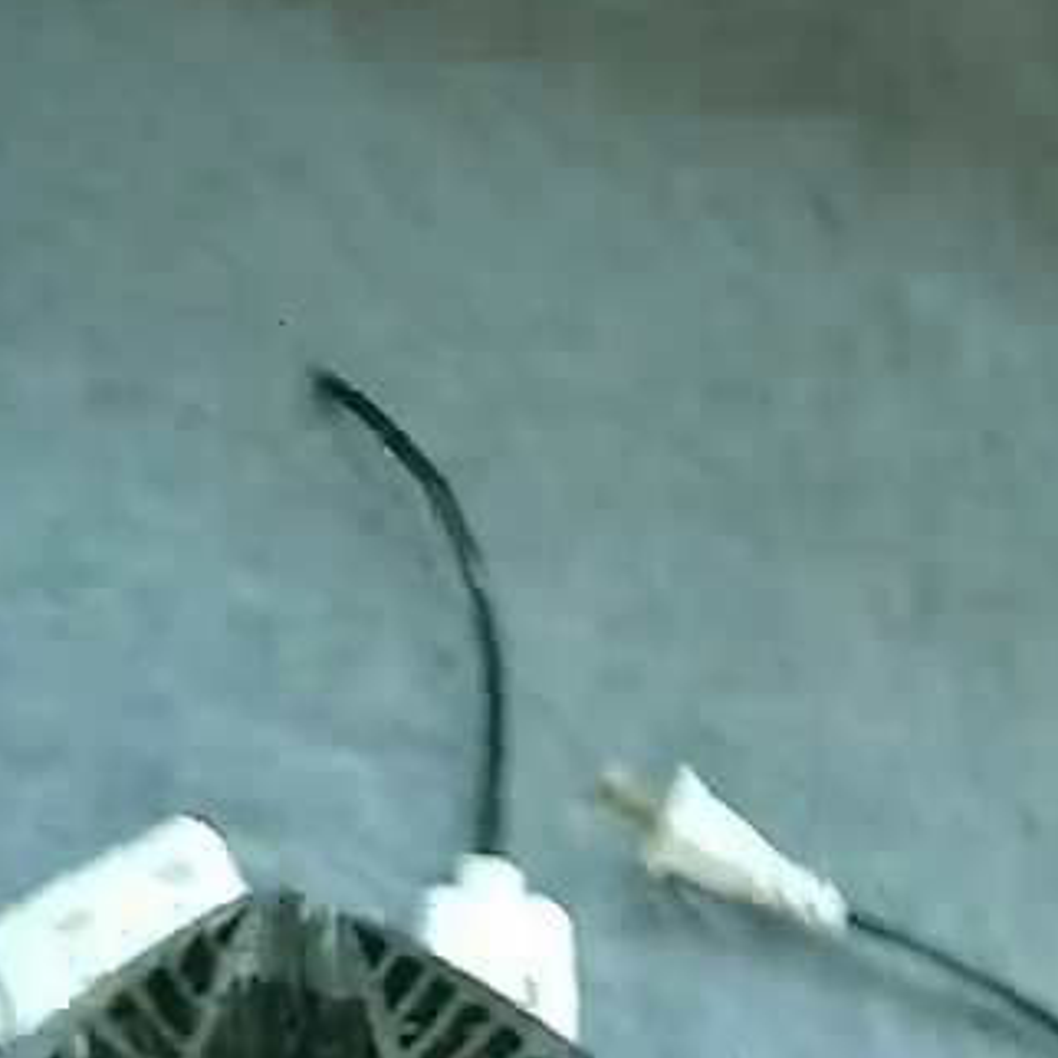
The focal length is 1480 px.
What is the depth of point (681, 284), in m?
0.35
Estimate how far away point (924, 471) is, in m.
0.34
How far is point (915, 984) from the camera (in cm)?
30.3
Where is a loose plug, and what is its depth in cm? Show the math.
Pixel: (714, 846)
Edge pixels: (609, 770), (800, 926)
Apparent span = sqrt((800 - 609)**2 + (926 - 770)**2) = 247 px
Physical span ~ 5.0 cm
Depth = focal length * physical span / apparent span = 1480 * 5.0 / 247 = 30.0 cm
